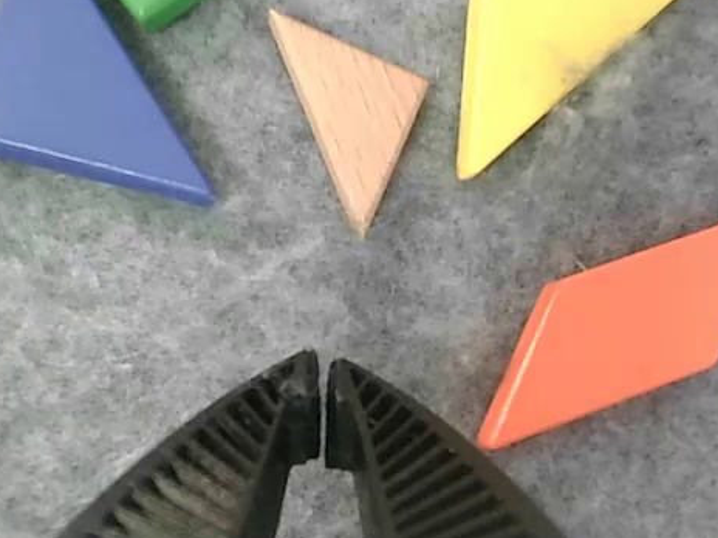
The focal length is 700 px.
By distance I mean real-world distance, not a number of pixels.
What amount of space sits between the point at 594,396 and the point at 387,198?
54mm

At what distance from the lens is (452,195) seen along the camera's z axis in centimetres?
14.0

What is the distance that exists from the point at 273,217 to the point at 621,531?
0.299ft

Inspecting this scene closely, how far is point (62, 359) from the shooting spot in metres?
0.131

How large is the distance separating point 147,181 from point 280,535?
7.0cm

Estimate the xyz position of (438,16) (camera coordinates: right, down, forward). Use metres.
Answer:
(0.016, -0.052, 0.143)

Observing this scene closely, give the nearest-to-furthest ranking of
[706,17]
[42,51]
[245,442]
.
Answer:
[245,442], [42,51], [706,17]

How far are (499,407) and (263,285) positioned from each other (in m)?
0.050

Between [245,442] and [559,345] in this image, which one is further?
[559,345]

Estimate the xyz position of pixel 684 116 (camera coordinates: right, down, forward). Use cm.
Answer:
(6.7, -3.1, 14.5)

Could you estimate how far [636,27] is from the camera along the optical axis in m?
0.142

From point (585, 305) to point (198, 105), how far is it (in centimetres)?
8.3

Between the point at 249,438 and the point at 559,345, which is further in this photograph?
the point at 559,345

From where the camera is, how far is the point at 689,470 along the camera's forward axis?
14.1cm

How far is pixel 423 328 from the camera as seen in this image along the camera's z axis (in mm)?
138

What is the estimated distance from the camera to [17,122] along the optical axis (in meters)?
0.124

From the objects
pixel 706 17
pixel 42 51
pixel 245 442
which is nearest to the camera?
pixel 245 442

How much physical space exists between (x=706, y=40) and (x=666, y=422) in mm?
79

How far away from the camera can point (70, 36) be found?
0.127 m

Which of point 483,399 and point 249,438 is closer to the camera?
point 249,438

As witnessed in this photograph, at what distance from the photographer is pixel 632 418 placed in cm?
14.1

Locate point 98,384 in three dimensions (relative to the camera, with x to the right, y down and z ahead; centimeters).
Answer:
(-4.8, 2.1, 13.1)

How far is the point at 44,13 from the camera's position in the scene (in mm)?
127
